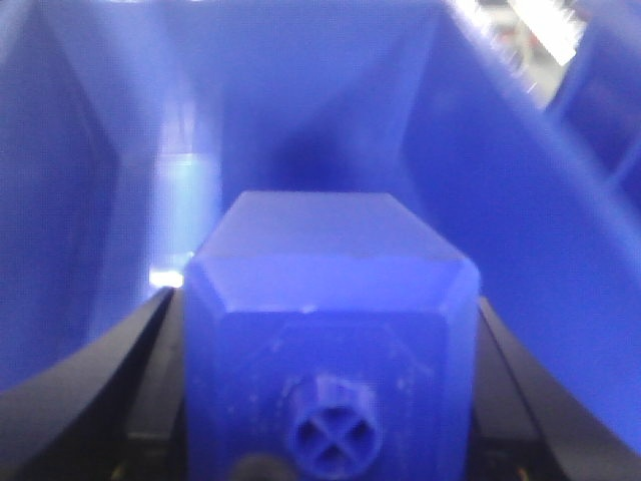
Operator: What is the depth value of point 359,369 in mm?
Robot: Roughly 73 mm
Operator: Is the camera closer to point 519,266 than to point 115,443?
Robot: Nope
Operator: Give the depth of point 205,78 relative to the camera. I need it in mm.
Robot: Roughly 429 mm
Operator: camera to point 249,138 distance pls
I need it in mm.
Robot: Roughly 482 mm
